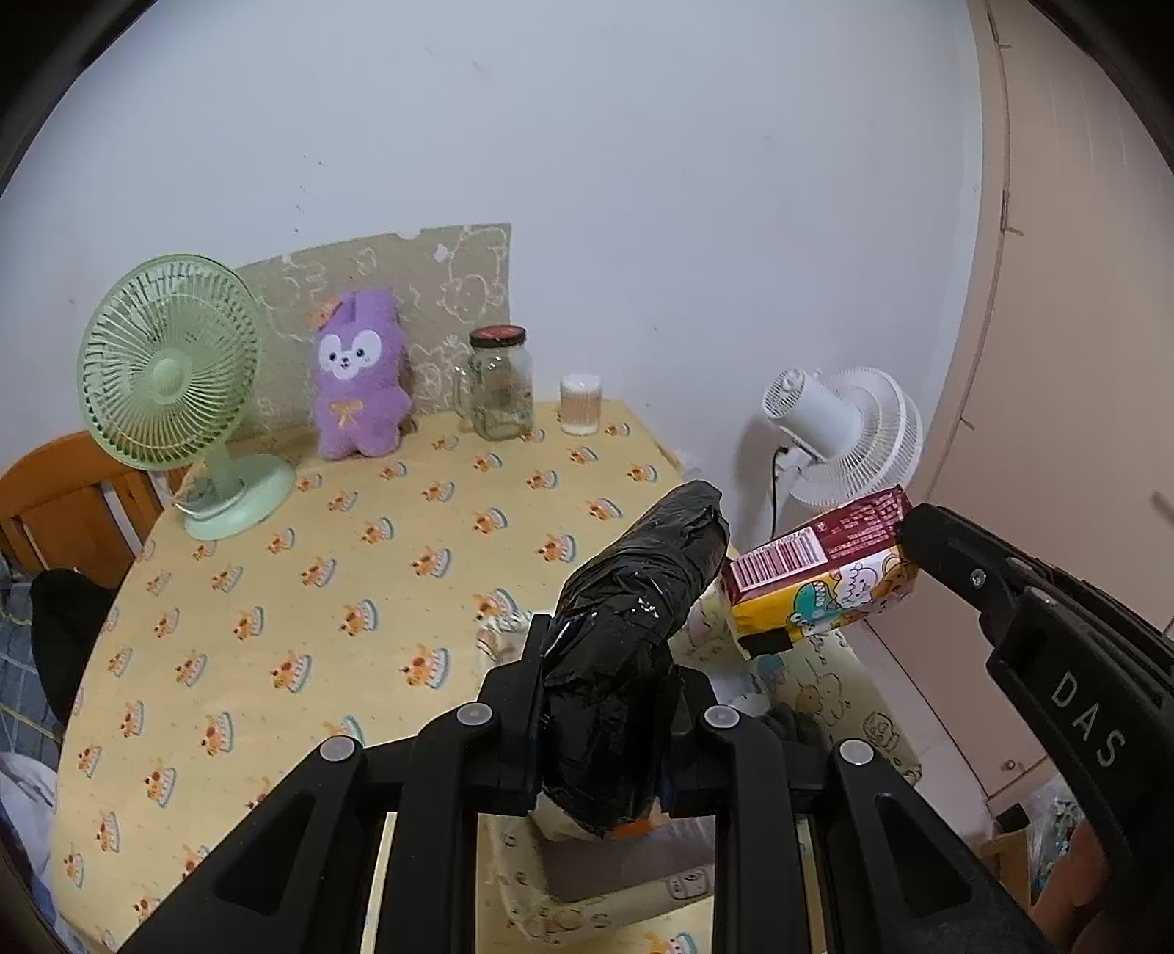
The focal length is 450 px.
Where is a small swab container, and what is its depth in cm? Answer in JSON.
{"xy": [580, 406], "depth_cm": 58.4}
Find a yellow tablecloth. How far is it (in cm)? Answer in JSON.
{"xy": [366, 587], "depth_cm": 36.5}
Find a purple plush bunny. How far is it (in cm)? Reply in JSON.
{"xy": [360, 374], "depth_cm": 49.0}
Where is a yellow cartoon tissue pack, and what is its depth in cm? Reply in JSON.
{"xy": [815, 579], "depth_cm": 12.4}
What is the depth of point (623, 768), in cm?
8.0
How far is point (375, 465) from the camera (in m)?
0.524
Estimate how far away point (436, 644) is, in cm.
32.4
